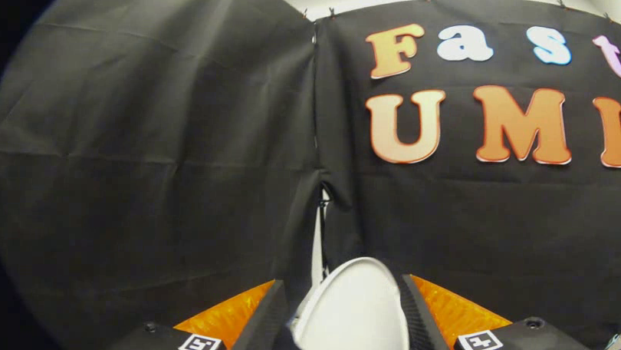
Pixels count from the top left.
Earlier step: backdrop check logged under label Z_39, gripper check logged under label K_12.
Estimate the distance between the camera and the surface at (408,150). I need it in m. Answer in a sentence.
Answer: It's roughly 1.016 meters from the lens.
Estimate how far from the lens the surface at (438,170) is. I need it in m. Answer in a sentence.
Answer: The camera is 0.928 meters from the surface at (438,170).
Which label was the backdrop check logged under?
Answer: Z_39
I need to know if the black cloth wall located at (155,163) is closer than 0.4 meters to the camera. (Y/N)
Answer: N
Distance of the surface at (310,51) from the lens? I need it in m. Tell me briefly.
Answer: 1.238 meters from the camera.
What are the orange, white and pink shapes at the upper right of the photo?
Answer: They are cut-out letters.
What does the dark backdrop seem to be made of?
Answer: It seems to be made of black fabric.
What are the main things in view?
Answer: Black curtains, colourful letters, gripper fingers, black-and-white markers, a pale rounded object
